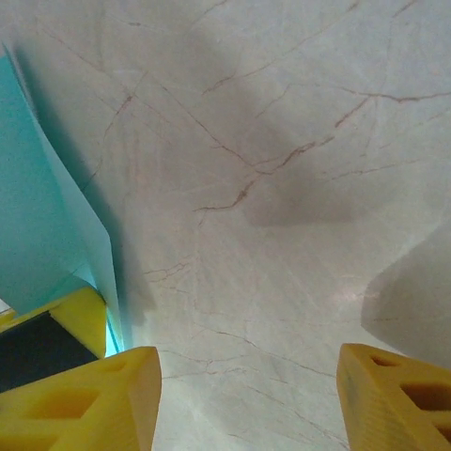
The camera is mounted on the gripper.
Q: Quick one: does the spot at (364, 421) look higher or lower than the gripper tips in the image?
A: In the image, the spot at (364, 421) appears lower than the gripper tips.
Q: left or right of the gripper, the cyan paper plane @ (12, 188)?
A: I'm going with left.
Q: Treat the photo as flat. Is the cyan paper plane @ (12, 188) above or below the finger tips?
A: In the photo, the cyan paper plane @ (12, 188) is above the finger tips.
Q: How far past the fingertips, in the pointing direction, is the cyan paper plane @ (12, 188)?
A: That'd be 10.1 centimeters.
